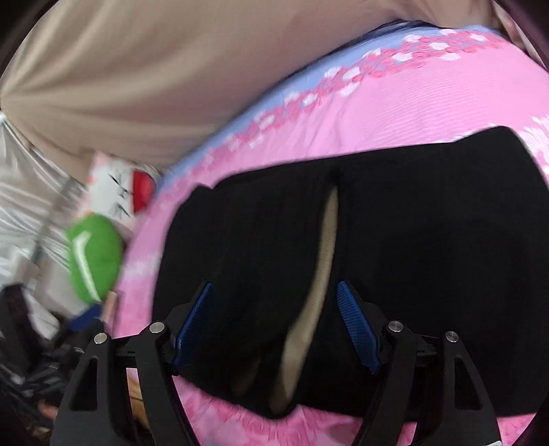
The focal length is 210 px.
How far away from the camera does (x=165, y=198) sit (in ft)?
2.016

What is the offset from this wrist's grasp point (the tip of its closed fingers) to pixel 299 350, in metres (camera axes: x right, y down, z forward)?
(0.016, 0.048, 0.005)

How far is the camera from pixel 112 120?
16.86 inches

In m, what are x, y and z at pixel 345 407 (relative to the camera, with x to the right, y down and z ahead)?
(0.045, 0.113, 0.097)

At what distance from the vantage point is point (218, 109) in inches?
17.64

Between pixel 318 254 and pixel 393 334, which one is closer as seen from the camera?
pixel 393 334

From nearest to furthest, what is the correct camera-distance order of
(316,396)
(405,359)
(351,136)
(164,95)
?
(405,359), (316,396), (351,136), (164,95)

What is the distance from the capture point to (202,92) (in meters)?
0.369

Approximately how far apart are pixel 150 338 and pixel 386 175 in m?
0.189

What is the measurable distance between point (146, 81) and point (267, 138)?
12.01 inches

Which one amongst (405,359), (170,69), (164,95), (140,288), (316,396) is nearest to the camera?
(405,359)

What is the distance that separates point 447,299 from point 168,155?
0.776 m

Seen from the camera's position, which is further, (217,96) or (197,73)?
(217,96)

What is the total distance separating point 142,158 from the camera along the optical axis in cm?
63.9

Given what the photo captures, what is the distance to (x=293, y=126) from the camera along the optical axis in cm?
30.0

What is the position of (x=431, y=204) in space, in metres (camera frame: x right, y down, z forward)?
(0.111, -0.019, 0.122)

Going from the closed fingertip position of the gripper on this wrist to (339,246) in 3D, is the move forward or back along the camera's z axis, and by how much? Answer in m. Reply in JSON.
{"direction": "forward", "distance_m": 0.025}

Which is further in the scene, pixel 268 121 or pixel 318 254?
pixel 268 121

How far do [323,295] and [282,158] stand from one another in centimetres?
19.8

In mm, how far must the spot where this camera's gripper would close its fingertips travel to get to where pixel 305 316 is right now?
36

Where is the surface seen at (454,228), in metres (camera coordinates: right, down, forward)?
(0.119, -0.002, 0.105)

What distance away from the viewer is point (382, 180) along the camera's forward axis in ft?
0.512

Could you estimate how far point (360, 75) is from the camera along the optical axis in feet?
0.811

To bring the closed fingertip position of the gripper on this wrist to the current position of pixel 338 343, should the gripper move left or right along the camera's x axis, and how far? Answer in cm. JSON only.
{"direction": "right", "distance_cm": 4.0}

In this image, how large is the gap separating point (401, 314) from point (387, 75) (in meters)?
0.302

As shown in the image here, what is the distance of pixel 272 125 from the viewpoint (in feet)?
1.152

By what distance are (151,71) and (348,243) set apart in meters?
0.470
